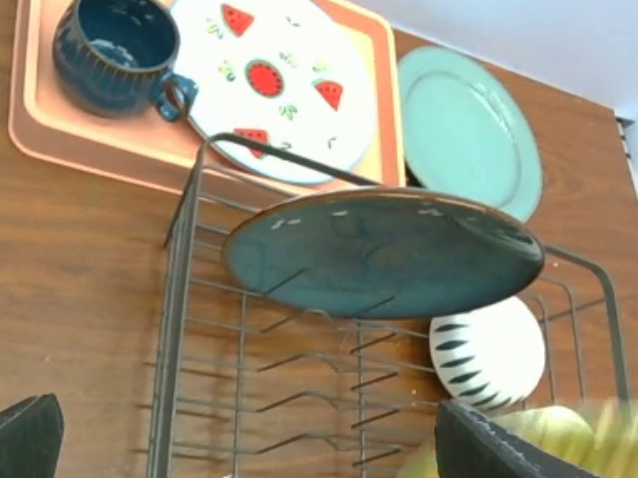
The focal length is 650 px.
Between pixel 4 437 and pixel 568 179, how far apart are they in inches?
32.11

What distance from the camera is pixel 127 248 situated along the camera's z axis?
473mm

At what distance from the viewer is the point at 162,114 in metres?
0.482

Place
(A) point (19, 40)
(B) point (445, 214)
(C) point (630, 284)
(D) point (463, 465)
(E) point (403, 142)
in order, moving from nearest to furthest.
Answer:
(D) point (463, 465) → (B) point (445, 214) → (A) point (19, 40) → (E) point (403, 142) → (C) point (630, 284)

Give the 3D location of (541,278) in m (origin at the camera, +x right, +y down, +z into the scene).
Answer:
(0.242, 0.044, 0.723)

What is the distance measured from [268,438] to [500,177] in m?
0.413

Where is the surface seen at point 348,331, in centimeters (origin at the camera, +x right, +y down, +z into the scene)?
(2.4, 8.0, 55.4)

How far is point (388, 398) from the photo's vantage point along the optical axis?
0.550 meters

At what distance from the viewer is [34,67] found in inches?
17.53

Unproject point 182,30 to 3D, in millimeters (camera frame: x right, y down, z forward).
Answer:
(-112, -168, 541)

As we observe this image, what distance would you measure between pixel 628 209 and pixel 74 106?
72.0cm

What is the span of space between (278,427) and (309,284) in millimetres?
112

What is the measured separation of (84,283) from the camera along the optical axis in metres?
0.445

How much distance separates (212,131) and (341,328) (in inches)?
7.62

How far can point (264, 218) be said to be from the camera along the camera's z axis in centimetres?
37.7

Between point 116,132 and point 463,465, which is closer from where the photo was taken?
point 463,465

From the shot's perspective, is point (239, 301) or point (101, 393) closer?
point (101, 393)

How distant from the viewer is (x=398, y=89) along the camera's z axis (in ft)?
2.143

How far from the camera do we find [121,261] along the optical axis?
1.531 feet

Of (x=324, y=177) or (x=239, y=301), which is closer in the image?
(x=239, y=301)

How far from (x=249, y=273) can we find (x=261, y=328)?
2.69 inches

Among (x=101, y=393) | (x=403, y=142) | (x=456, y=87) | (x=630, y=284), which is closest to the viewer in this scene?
(x=101, y=393)

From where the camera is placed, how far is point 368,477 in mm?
511
